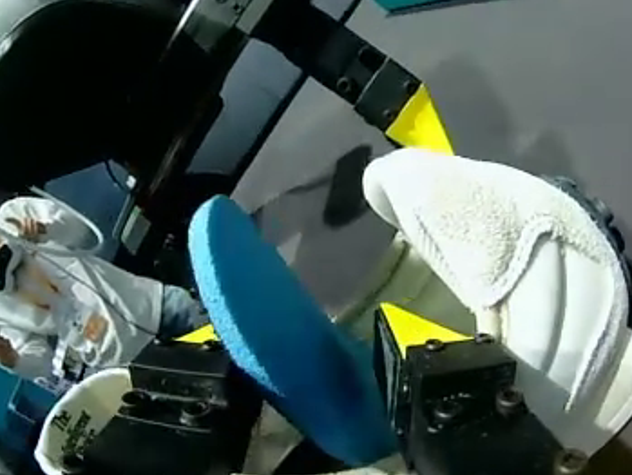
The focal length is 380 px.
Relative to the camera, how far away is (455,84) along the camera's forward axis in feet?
0.972

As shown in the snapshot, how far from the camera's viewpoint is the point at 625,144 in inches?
5.55

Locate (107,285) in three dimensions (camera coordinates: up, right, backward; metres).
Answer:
(-0.181, -0.673, -1.122)

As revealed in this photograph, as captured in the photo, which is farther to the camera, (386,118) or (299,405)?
(386,118)

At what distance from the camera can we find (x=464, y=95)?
0.279 meters

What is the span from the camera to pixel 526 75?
0.732ft

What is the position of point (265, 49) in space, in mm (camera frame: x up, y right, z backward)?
(1205, -339, -2268)

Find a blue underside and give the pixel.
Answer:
(281, 330)

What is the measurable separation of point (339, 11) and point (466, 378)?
2669 mm

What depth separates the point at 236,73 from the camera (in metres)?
2.278

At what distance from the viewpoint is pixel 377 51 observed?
0.112 meters

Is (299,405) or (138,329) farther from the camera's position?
(138,329)

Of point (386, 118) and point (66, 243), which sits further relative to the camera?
point (66, 243)

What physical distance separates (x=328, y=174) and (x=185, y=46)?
34.3cm

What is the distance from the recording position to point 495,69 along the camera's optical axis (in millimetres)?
255

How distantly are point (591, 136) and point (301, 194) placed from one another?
372mm

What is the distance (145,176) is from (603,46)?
0.264m

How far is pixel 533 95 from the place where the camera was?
0.212 meters
